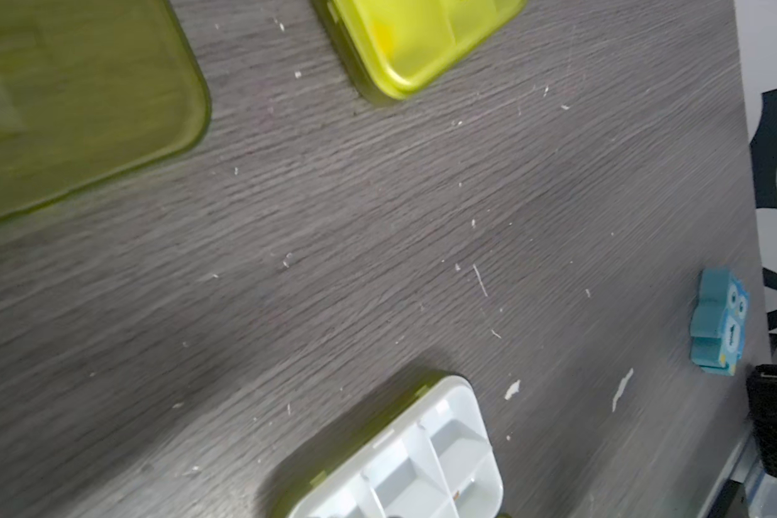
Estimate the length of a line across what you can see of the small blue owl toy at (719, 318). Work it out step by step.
True size ≈ 7.7 cm
Edge pixels: (713, 373), (725, 268)
Apparent size = sqrt((725 - 713)^2 + (373 - 268)^2) = 106 px
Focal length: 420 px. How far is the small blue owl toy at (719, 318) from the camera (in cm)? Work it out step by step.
Distance = focal length * true size / apparent size = 420 * 7.7 / 106 = 30.5 cm
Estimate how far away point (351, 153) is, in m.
0.155
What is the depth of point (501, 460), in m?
0.208
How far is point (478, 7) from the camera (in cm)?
16.1
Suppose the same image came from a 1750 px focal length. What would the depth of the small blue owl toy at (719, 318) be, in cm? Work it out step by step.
Distance = focal length * true size / apparent size = 1750 * 7.7 / 106 = 127.1 cm
